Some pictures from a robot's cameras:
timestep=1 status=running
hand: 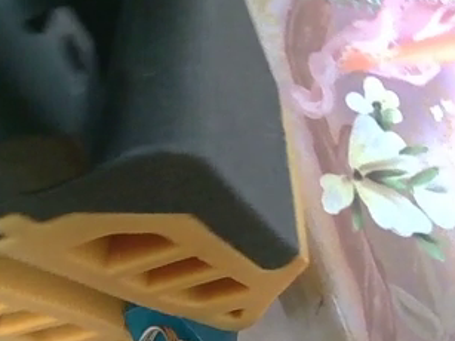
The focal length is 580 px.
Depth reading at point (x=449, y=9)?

15.4 centimeters

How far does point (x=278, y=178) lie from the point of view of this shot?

6.6 centimeters

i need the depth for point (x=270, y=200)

6.2 centimeters

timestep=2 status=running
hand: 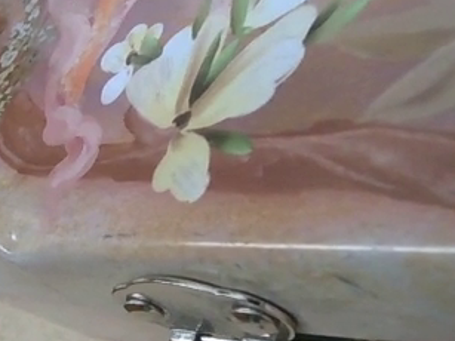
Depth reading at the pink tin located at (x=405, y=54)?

4.9 centimeters

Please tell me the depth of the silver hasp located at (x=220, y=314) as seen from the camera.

6.1 centimeters

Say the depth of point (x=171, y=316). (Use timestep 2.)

7.0 centimeters

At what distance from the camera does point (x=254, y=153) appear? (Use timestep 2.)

5.3 centimeters

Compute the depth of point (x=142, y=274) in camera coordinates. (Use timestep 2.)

6.1 centimeters

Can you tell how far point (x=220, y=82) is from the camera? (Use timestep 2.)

6.1 centimeters

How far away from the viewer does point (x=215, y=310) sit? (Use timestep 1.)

8.1 centimeters

